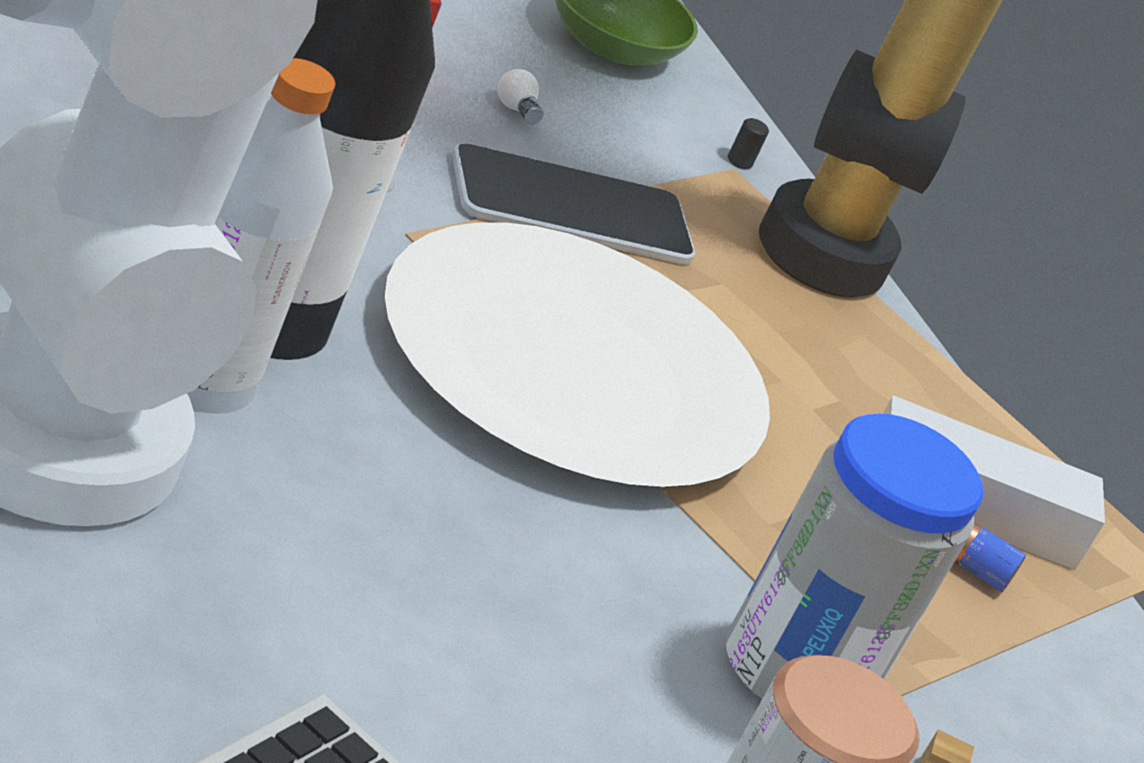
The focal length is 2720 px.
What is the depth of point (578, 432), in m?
1.54
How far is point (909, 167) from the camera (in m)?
1.73
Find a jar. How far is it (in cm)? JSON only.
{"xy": [859, 551], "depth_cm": 135.0}
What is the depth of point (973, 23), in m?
1.67
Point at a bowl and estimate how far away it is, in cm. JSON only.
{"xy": [630, 29], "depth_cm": 196.5}
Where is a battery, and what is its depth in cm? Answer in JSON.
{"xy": [990, 557], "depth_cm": 156.4}
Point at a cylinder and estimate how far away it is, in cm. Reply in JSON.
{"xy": [748, 143], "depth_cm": 185.6}
